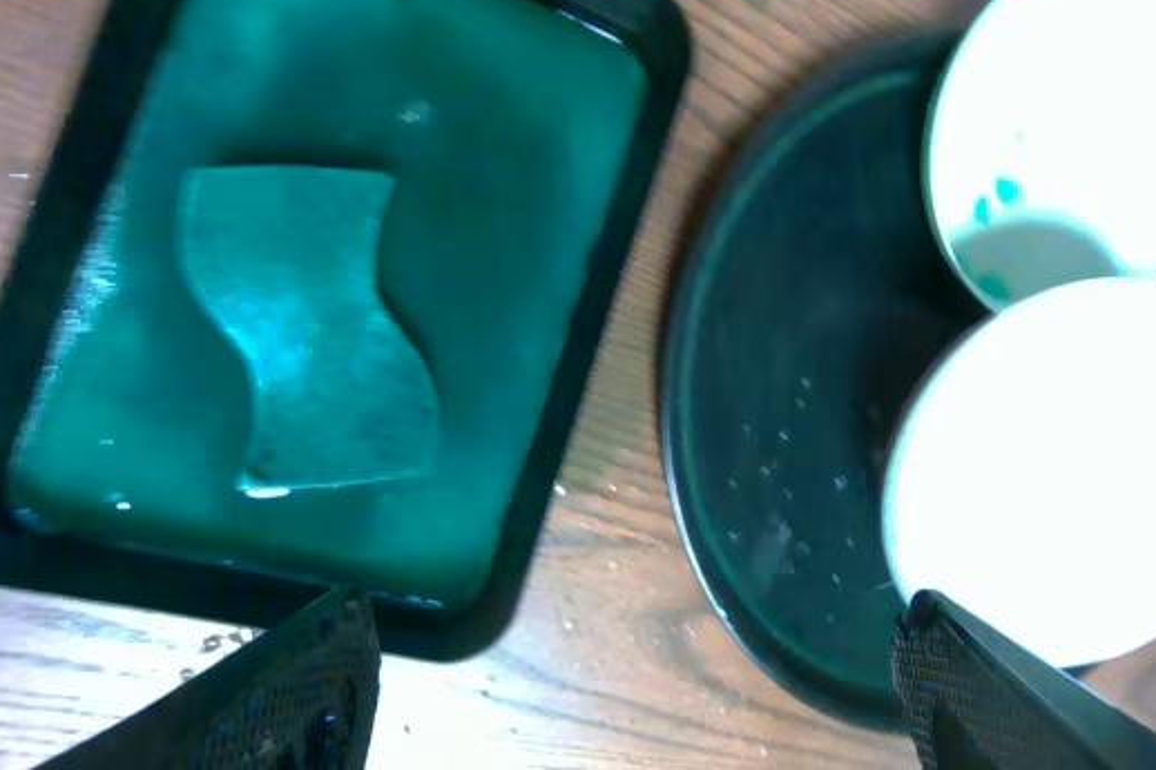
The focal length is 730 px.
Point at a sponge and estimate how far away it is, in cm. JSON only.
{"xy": [280, 235], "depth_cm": 25.5}
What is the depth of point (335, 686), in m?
0.08
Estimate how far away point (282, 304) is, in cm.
25.7
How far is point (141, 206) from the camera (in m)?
0.26
